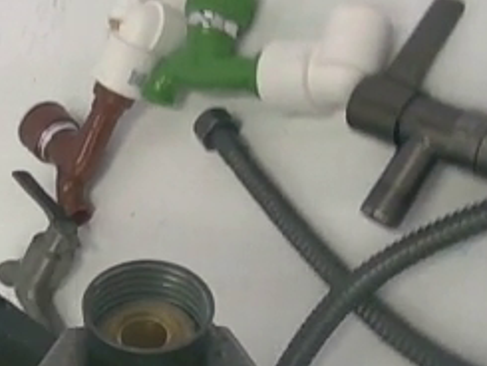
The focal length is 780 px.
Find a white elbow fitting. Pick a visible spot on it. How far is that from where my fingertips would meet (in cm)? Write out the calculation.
Where the fingertips would meet: pixel (150, 344), depth ≈ 14.9 cm
White elbow fitting: pixel (303, 74), depth ≈ 37.8 cm
Ahead = object depth − fingertip depth = 37.8 − 14.9 = 22.9 cm
Right of the fingertips ≈ 7.3 cm
Down from the fingertips ≈ -10.4 cm
Distance = √(ahead² + right² + down²) = √(22.9² + 7.3² + (-10.4)²) = 26.2 cm
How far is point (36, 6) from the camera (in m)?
0.612
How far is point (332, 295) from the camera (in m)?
0.358
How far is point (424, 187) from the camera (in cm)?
35.5
